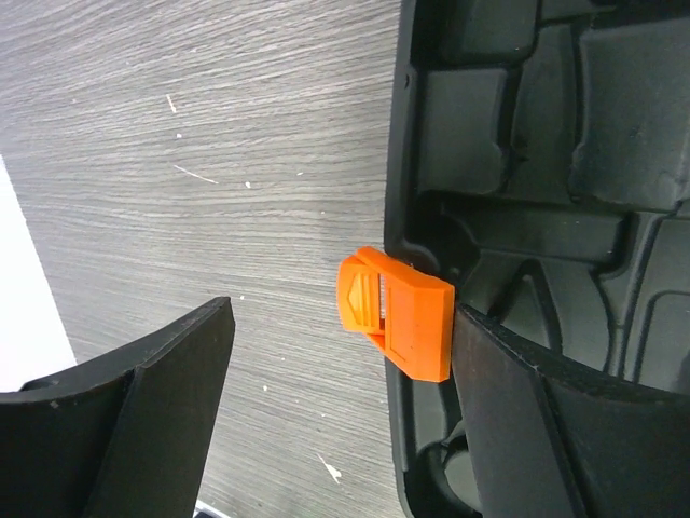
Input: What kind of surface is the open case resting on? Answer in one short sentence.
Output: It is resting on a grey surface with a wood-grain pattern.
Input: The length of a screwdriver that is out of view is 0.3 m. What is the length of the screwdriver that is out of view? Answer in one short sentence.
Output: The screwdriver is 0.3 m long.
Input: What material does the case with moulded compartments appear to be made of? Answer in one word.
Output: Plastic
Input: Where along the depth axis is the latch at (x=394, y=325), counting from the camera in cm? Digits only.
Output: 14
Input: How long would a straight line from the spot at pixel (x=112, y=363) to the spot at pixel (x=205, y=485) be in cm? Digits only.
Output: 35
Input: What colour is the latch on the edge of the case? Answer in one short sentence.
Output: The latch is orange.
